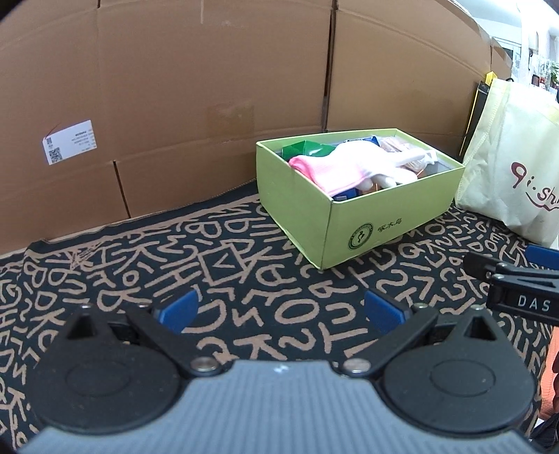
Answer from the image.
1. Depth-wise, which is further back, point (243, 150) or point (196, 240)?
Point (243, 150) sits farther back.
2. Depth to point (317, 110), please. Report lengths in cm.
That's 40.2 cm.
3. How far from the camera would you say point (244, 309) is in cm?
22.8 cm.
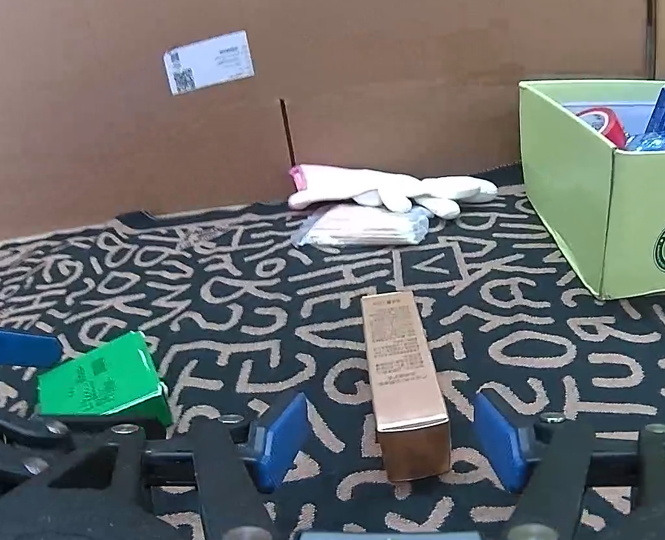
4. Depth-wise, which is further back, point (415, 478) or point (78, 82)?
Point (78, 82) sits farther back.
5. Depth to point (520, 457), please. Report lengths in cm.
That's 8.1 cm.
6. How far from the camera would you say point (396, 505) is in cm?
15.6 cm.
